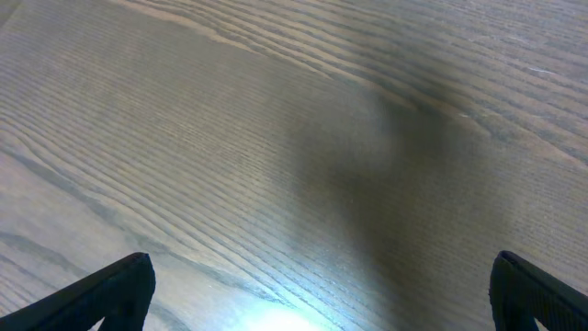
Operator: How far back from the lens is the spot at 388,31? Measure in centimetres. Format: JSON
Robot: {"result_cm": 26.9}
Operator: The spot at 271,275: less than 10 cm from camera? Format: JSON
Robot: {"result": false}
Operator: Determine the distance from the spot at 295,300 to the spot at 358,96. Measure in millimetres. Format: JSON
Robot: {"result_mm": 173}
